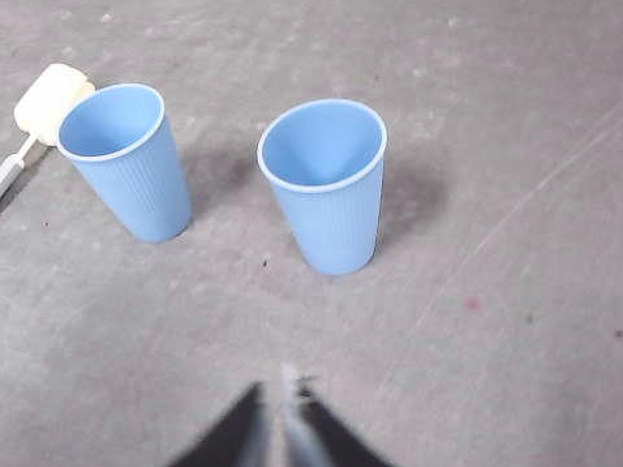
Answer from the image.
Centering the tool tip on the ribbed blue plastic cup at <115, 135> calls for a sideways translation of thirteen centimetres left.
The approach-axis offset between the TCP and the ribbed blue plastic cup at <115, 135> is thirty-seven centimetres.
